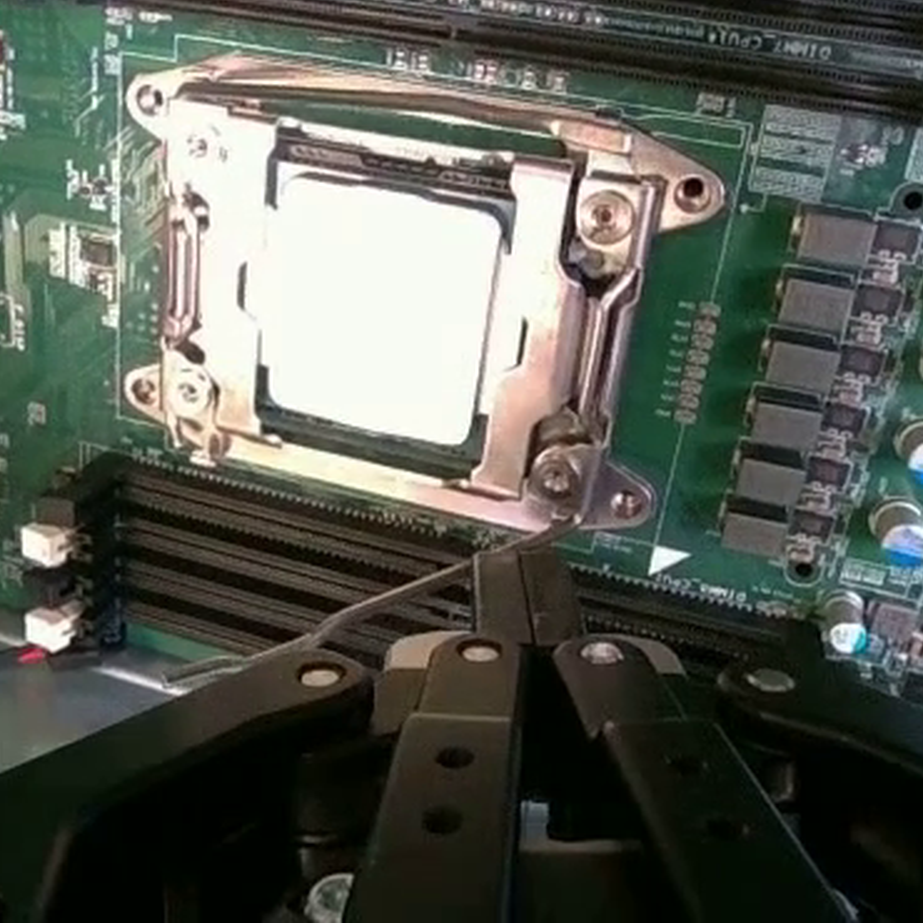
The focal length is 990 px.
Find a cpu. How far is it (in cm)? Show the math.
Pixel: (380, 310)
Edge pixels: (250, 283), (488, 328)
Span in pixels = √((488 − 250)² + (328 − 283)²) = 242 px
Physical span ≈ 4.3 cm
Distance from the camera = focal length × physical span ÷ span in pixels = 990 × 4.3 ÷ 242 = 17.6 cm
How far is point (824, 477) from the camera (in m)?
0.17
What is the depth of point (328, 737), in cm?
10.2
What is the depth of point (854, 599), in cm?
17.2
